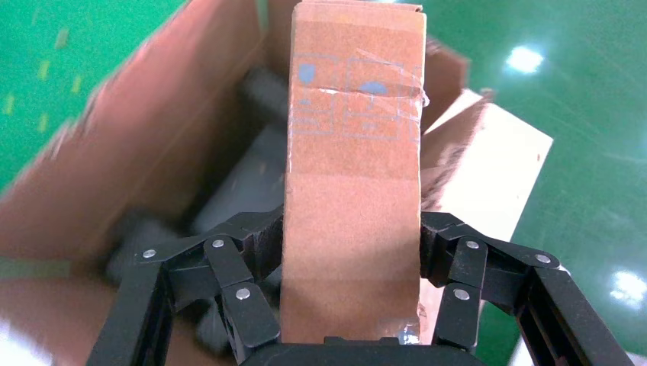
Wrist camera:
pixel (498, 87) vs pixel (44, 115) farther: Pixel (498, 87).
straight-line distance pixel (18, 159) to pixel (117, 115): 26.7 centimeters.
pixel (18, 159) depth from viewpoint: 47.4 centimeters.
pixel (78, 108) distance from viewpoint: 49.7 centimeters.
shallower of pixel (147, 126) and pixel (53, 207): Pixel (53, 207).
pixel (117, 115) camera range: 33.9 centimeters.
dist pixel (498, 87) to pixel (78, 108): 68.0 centimeters.
direct distance pixel (44, 115)–pixel (53, 207): 25.4 centimeters.
